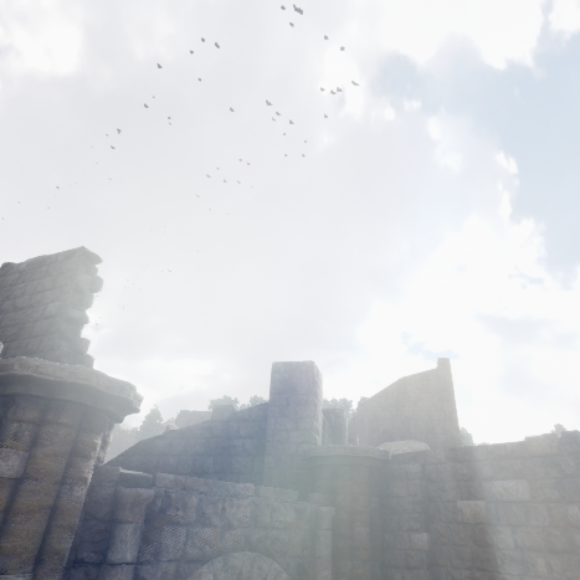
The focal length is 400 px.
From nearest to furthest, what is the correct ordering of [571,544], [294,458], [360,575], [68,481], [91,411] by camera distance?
[68,481] < [91,411] < [571,544] < [360,575] < [294,458]

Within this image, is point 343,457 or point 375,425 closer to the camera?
point 343,457

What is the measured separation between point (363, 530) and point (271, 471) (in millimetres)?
2825

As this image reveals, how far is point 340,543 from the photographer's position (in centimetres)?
868

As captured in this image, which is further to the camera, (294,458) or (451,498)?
(294,458)

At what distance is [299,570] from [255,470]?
3.34 meters

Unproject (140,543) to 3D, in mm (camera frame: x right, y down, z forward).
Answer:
(-2220, 3841, 6025)

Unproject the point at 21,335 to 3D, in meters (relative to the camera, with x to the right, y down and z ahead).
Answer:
(-6.00, 1.08, 9.38)

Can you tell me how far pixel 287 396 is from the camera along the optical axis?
11424 mm

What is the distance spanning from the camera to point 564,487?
711 cm

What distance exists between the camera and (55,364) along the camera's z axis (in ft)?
18.1

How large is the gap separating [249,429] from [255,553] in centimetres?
445

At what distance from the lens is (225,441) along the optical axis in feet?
38.0

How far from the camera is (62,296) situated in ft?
31.2

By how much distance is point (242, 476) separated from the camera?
10.9 metres

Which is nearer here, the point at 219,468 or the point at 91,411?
the point at 91,411

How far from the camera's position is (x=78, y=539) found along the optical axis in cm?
552

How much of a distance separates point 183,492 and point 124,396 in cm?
211

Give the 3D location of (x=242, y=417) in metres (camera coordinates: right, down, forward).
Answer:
(-1.35, 3.84, 11.78)

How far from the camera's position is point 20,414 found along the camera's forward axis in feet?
17.5

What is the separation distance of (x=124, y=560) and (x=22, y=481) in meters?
1.84

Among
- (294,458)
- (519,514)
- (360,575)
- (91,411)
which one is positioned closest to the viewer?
(91,411)

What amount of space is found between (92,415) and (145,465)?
7.08 metres
